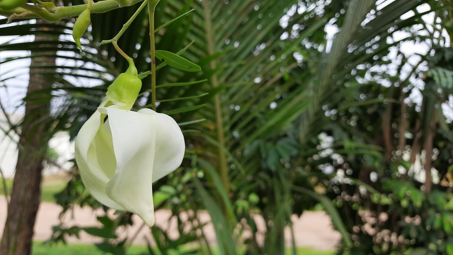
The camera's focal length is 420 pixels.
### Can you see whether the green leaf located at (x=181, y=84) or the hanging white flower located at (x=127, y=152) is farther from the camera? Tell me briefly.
the green leaf

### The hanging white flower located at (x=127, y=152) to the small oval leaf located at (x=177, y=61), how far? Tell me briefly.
~74 mm

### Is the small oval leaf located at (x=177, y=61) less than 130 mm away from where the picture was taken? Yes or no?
no

